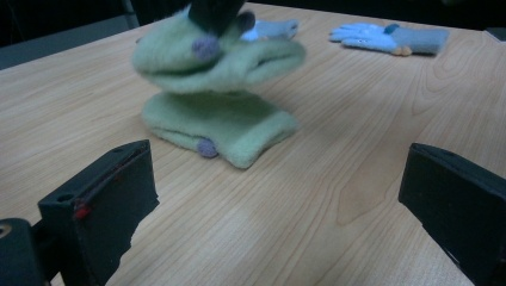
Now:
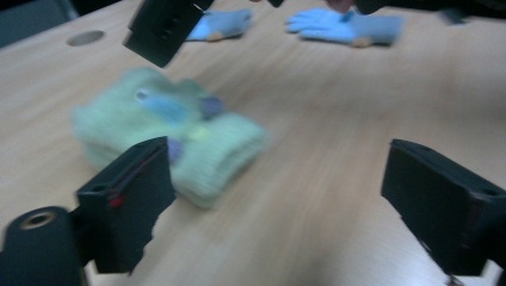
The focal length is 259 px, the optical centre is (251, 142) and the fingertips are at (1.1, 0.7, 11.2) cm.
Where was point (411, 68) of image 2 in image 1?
[454, 76]
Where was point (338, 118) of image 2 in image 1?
[374, 111]
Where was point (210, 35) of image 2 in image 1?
[259, 39]
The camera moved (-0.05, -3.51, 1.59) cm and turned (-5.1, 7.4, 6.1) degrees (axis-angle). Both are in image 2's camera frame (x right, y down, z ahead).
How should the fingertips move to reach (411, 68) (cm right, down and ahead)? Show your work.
In image 1: (454, 76)
Lens distortion: small
Without the rotation = (454, 76) rotated by (5.1, -7.4, -6.1) degrees = (401, 39)
Disparity in y = 39 − 68 = -29 px
Pixels from centre = 39 − 142 = -103 px
Depth = (focal length × move down − pixels from centre × move ahead) ÷ disparity = (259 × (-3.51) − (-103) × 1.59) ÷ (-29) = (-909.09 − (-163.77)) ÷ (-29) = -745.32 ÷ (-29) = 25.7 cm
Right of the camera = (x − centre x) × depth ÷ focal length = (411 − 251) × 25.7 ÷ 259 = 15.9 cm
Down from the camera = (y − centre y) × depth ÷ focal length = (68 − 142) × 25.7 ÷ 259 = -7.3 cm
Offset = (right, down, depth) − fingertips = (15.9, -7.3, 25.7) − (1.1, 0.7, 11.2) = (14.8, -8.0, 14.5) cm
Would closing now pinch that exact spot? no
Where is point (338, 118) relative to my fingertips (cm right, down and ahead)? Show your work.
In image 1: (374, 111)
Lens distortion: small
Without the rotation = (374, 111) rotated by (5.1, -7.4, -6.1) degrees = (332, 79)
Disparity in y = 79 − 118 = -39 px
Pixels from centre = 79 − 142 = -63 px
Depth = (focal length × move down − pixels from centre × move ahead) ÷ disparity = (259 × (-3.51) − (-63) × 1.59) ÷ (-39) = (-909.09 − (-100.17)) ÷ (-39) = -808.92 ÷ (-39) = 20.7 cm
Right of the camera = (x − centre x) × depth ÷ focal length = (338 − 251) × 20.7 ÷ 259 = 7.0 cm
Down from the camera = (y − centre y) × depth ÷ focal length = (118 − 142) × 20.7 ÷ 259 = -1.9 cm
Offset = (right, down, depth) − fingertips = (7.0, -1.9, 20.7) − (1.1, 0.7, 11.2) = (5.9, -2.6, 9.5) cm
Would closing now pinch that exact spot? no
